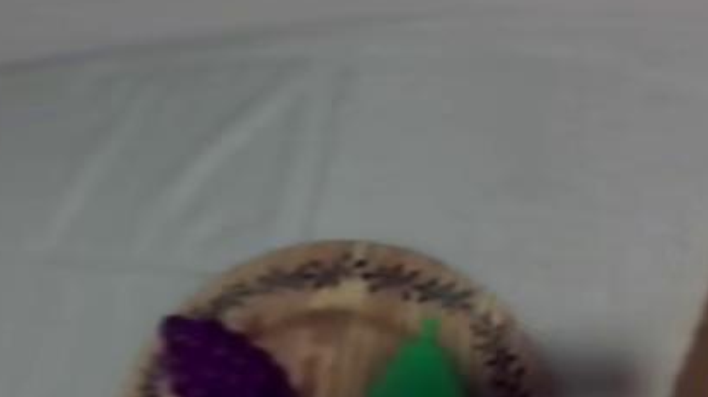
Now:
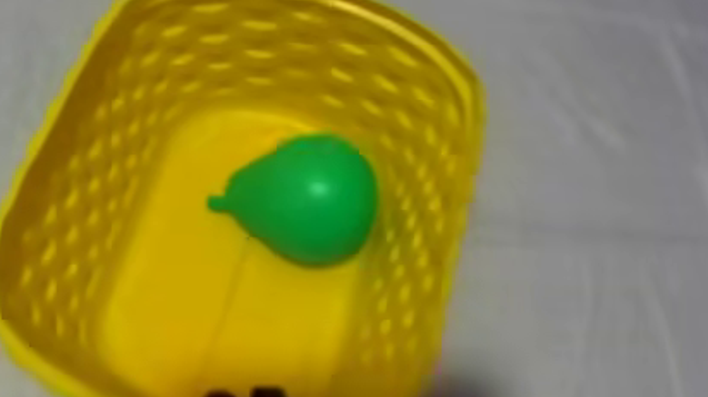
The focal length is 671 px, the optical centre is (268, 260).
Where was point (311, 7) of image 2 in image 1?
out of view
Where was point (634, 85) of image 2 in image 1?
out of view
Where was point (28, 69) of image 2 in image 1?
[631, 167]
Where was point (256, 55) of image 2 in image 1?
out of view
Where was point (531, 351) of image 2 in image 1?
out of view
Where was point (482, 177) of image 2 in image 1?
out of view
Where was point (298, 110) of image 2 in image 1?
out of view
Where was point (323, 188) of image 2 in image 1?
out of view
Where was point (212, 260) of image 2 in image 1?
out of view
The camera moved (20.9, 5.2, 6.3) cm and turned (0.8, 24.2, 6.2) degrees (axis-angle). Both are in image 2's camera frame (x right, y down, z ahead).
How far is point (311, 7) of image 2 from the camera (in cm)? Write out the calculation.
Same point in image 1: out of view, so can't triangulate
Depth by eye ≈ 31.2 cm
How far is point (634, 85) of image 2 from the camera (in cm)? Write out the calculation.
Same point in image 1: out of view, so can't triangulate
Depth by eye ≈ 40.8 cm
